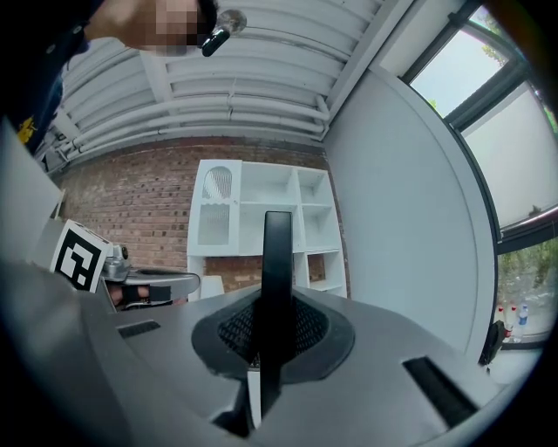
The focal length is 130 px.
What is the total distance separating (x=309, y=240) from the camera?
3.666 ft

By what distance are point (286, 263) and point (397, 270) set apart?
1.088 metres

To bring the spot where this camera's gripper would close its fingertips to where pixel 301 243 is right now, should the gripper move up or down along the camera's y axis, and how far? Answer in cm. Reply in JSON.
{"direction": "down", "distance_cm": 9.8}

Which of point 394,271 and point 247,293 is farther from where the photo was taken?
point 394,271

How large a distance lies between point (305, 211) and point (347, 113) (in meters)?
1.223

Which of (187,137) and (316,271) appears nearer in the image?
(316,271)

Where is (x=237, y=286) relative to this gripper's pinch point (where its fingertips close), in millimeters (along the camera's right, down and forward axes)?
(-323, 472, 844)

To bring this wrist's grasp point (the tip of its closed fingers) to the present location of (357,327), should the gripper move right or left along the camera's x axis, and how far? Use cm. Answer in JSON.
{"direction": "right", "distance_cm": 4.2}

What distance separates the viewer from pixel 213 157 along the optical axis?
1197mm

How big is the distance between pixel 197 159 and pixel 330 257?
61.37 inches

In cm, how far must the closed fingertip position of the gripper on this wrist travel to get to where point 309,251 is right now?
77.9

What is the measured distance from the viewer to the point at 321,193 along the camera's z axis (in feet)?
3.700

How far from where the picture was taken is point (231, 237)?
731mm

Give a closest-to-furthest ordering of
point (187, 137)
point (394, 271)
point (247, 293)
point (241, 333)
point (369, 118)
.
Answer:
1. point (241, 333)
2. point (247, 293)
3. point (394, 271)
4. point (369, 118)
5. point (187, 137)

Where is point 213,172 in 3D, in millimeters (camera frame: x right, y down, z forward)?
(-452, -328, 815)

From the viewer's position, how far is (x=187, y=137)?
1.195 meters

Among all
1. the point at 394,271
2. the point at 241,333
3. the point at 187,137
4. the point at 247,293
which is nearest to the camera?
the point at 241,333

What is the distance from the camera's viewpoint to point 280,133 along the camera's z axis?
1.404m

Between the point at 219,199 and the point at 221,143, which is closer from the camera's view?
the point at 219,199

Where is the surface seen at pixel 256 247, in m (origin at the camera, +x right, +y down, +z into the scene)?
(-0.175, 0.210, 0.998)

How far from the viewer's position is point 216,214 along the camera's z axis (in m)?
0.764

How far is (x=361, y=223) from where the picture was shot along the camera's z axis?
107.9 cm

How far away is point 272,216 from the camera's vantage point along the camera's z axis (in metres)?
0.094

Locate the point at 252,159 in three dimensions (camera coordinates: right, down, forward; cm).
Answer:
(-28.2, -64.0, 129.3)

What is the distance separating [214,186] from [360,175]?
1217 mm

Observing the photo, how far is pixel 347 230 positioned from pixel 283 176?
822mm

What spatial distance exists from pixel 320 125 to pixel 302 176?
759 millimetres
